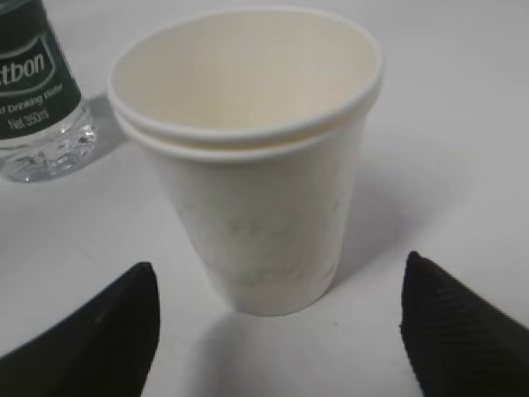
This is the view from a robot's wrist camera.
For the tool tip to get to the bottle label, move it 94mm to the left, 38mm up and 79mm forward.
